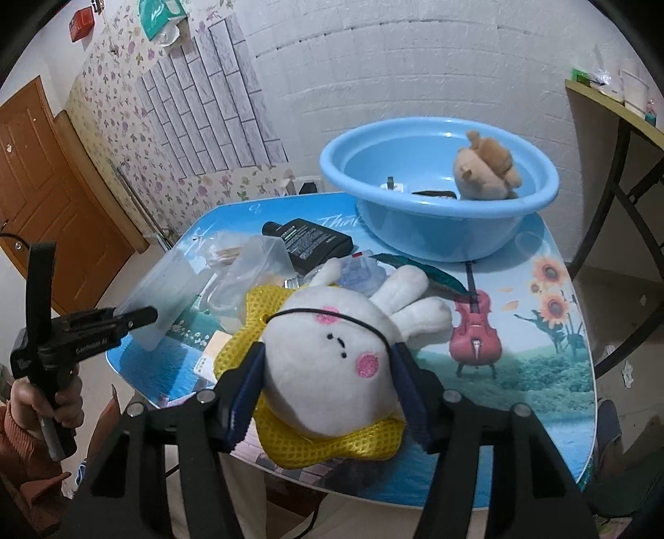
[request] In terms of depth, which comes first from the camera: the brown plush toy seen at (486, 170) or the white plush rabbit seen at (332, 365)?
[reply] white plush rabbit
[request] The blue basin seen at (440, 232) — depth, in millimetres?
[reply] 189
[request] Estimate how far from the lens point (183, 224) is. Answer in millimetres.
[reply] 1347
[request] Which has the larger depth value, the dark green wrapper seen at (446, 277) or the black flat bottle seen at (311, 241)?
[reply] black flat bottle
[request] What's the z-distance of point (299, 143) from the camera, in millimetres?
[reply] 745
